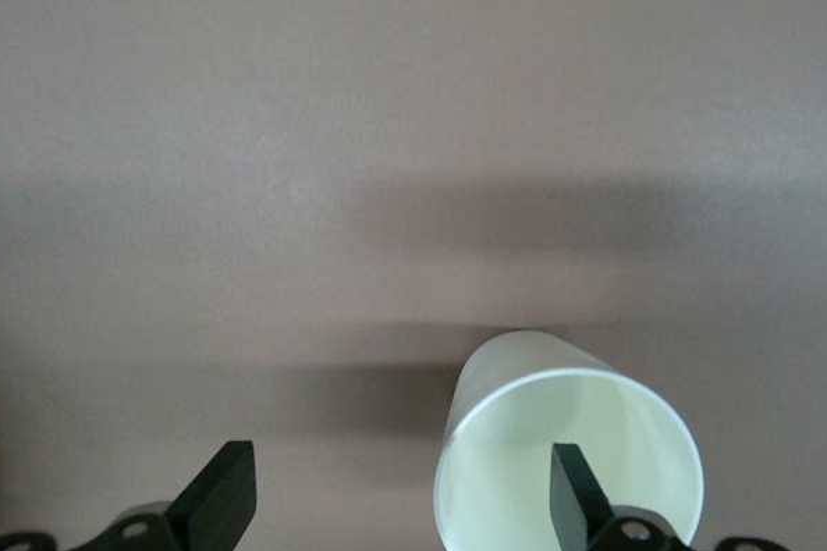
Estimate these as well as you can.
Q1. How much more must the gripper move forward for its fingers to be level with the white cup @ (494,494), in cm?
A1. 3.8 cm ahead.

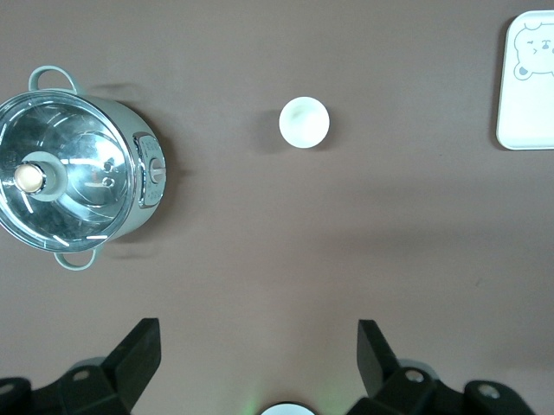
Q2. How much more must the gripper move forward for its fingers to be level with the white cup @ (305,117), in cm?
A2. 38.4 cm ahead.

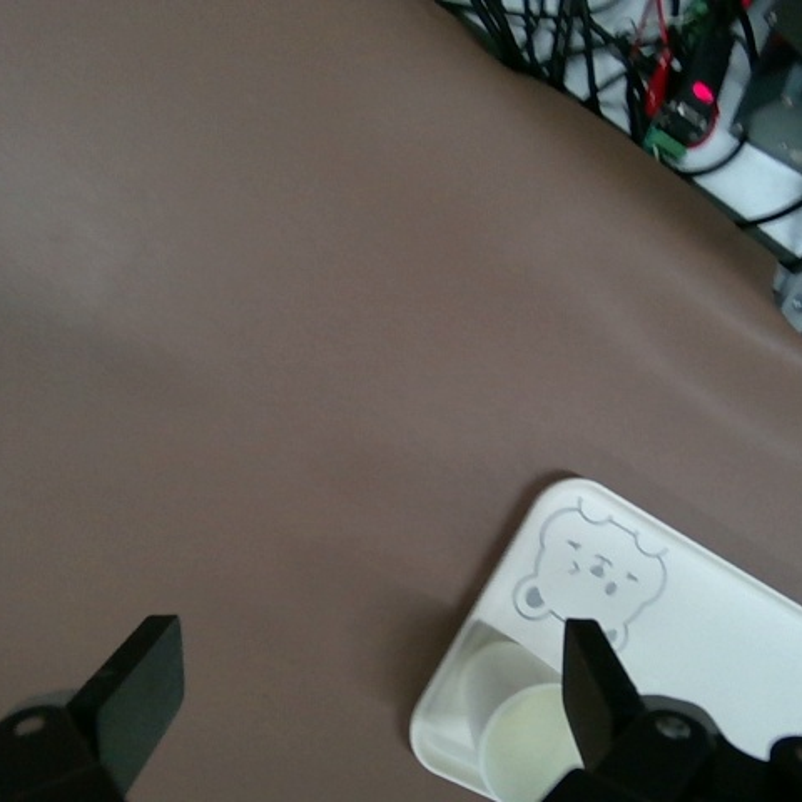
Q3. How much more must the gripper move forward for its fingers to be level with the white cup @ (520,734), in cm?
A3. 17.6 cm ahead.

